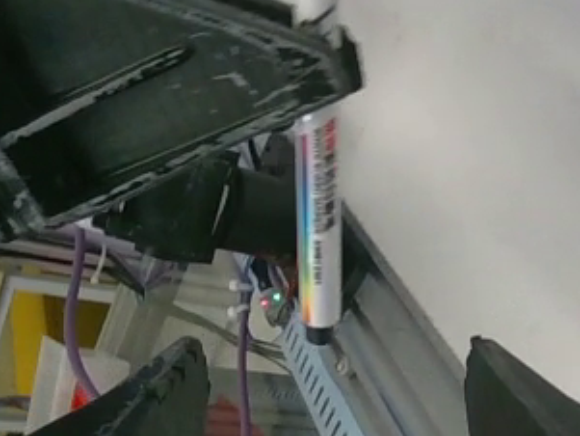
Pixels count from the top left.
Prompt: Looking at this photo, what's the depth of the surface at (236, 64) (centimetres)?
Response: 17.2

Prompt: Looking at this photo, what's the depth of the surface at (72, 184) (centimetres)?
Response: 18.9

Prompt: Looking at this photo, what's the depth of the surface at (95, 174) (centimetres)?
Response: 18.9

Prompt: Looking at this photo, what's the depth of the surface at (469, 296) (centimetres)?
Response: 40.2

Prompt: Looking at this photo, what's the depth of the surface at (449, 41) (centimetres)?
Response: 46.7

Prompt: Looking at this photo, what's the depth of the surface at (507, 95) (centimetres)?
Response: 41.0

